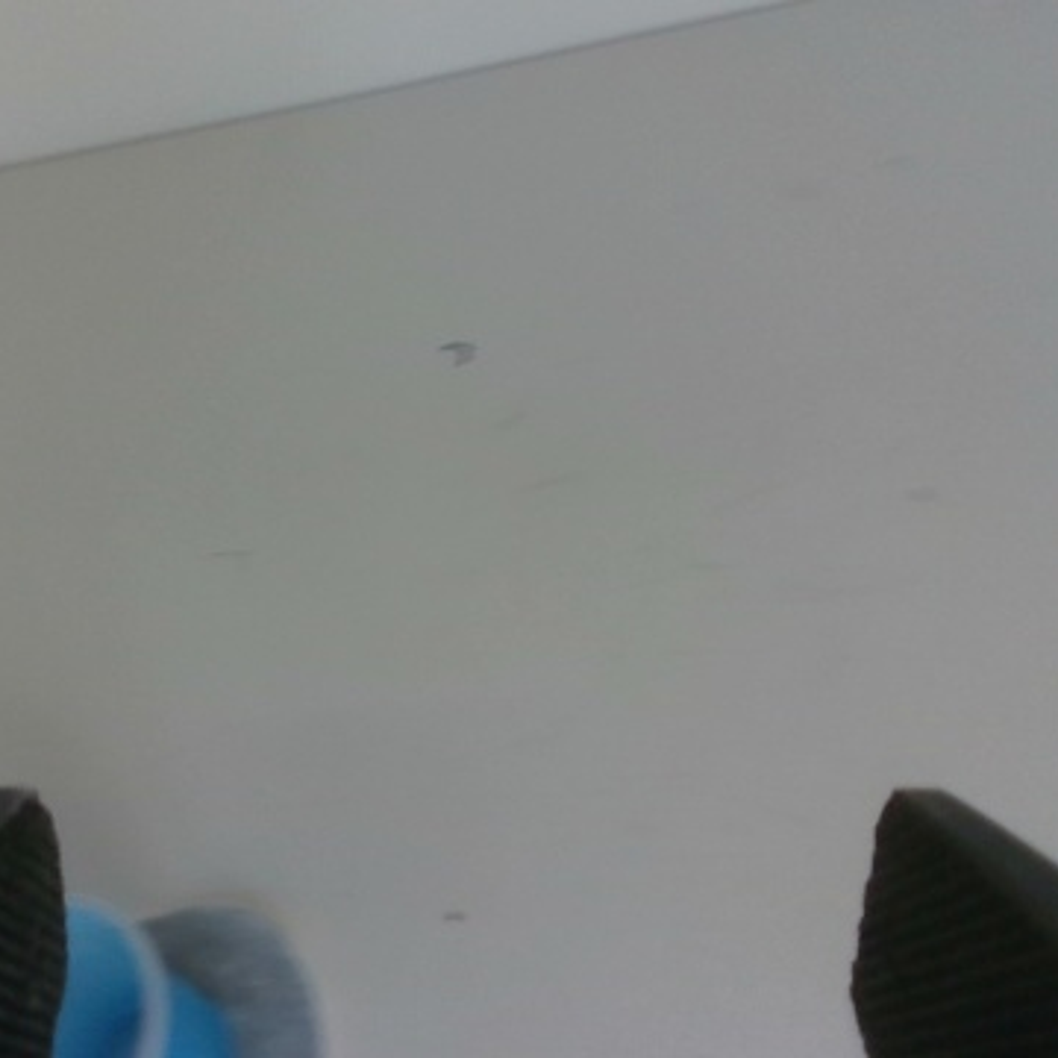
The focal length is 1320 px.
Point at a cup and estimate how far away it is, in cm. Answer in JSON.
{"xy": [104, 985], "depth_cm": 35.5}
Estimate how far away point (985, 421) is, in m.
0.40
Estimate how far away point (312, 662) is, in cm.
43.6
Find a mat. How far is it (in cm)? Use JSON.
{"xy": [239, 971], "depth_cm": 39.0}
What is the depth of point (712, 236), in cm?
46.9
